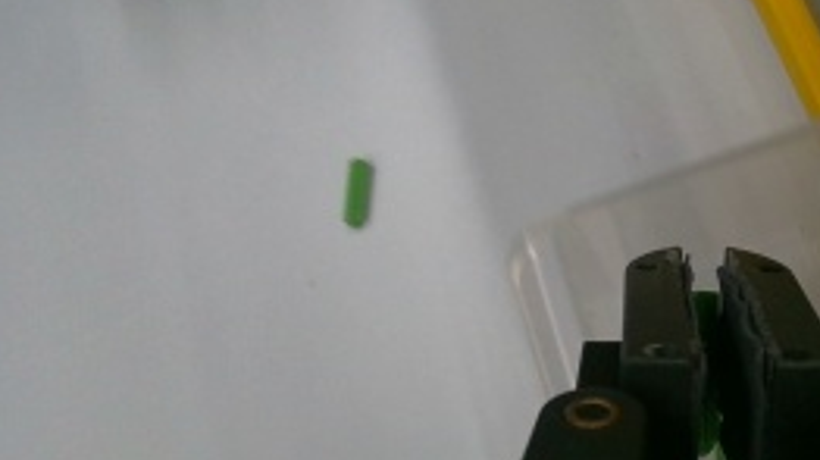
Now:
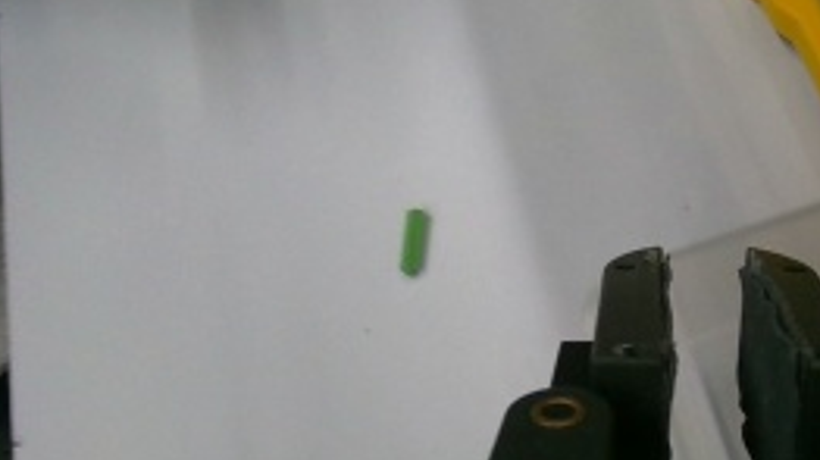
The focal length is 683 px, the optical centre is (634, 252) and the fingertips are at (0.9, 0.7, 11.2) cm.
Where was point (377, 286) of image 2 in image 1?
[320, 239]
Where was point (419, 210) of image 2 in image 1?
[362, 159]
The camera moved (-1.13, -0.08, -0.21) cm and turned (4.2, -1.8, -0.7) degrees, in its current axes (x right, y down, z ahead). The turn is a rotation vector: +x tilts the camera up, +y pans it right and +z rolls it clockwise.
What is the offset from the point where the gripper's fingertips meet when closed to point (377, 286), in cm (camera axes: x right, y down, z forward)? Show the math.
Same point in image 1: (320, 239)
Lens distortion: small
Corrected for the turn = (320, 239) rotated by (-4.2, 1.8, 0.7) degrees = (345, 285)
Parallax in x = 345 − 377 = -32 px
Pixels from centre = 345 − 634 = -289 px
Depth = (focal length × move right − pixels from centre × move ahead) / parallax = (683 × (-1.13) − (-289) × (-0.21)) / (-32) = (-771.79 − 60.69) / (-32) = -832.48 / (-32) = 26.0 cm
Right of the camera = (x − centre x) × depth / focal length = (377 − 634) × 26.0 / 683 = -9.8 cm
Down from the camera = (y − centre y) × depth / focal length = (286 − 252) × 26.0 / 683 = 1.3 cm
From the fingertips = (right, down, depth) − fingertips = (-9.8, 1.3, 26.0) − (0.9, 0.7, 11.2) = (-10.7, 0.6, 14.8) cm
Between the fingers? no
